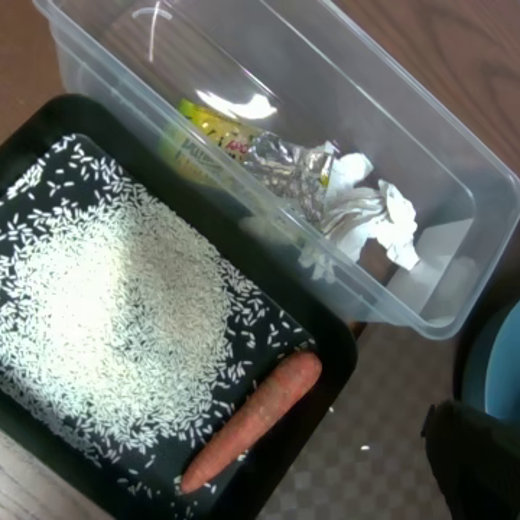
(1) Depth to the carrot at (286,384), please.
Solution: Roughly 12.6 in.
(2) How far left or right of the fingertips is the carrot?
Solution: About 2.3 in right, I think.
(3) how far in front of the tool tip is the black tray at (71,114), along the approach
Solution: Around 10.3 in forward.
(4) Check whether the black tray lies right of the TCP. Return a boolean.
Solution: false
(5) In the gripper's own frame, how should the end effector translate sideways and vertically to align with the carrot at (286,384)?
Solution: Move the gripper 2.3 in right and 5.7 in down.
